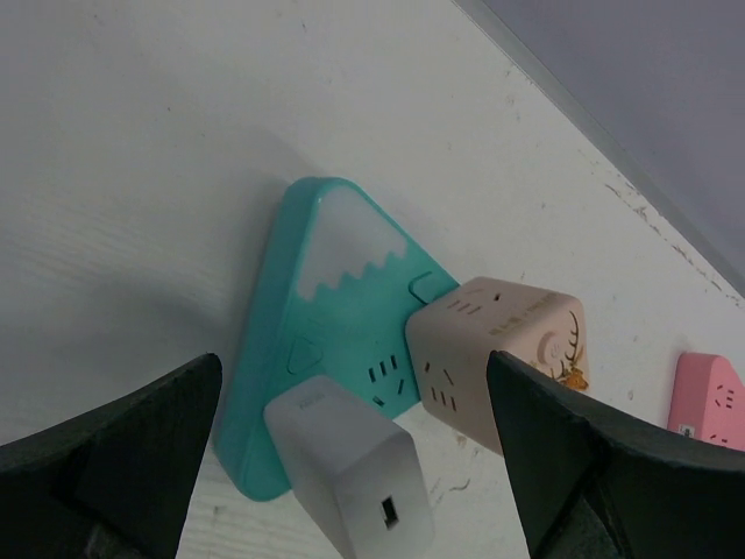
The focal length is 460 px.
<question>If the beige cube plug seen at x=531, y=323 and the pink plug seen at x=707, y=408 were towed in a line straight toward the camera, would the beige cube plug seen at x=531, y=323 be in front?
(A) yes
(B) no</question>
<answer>(A)</answer>
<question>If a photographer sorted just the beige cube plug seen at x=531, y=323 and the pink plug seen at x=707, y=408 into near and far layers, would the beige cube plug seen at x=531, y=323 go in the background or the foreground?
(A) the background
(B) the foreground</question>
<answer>(B)</answer>
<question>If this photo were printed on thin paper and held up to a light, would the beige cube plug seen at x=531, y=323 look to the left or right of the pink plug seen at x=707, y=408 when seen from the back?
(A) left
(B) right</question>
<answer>(B)</answer>
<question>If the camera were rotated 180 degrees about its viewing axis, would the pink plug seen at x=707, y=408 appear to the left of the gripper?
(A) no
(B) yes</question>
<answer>(B)</answer>
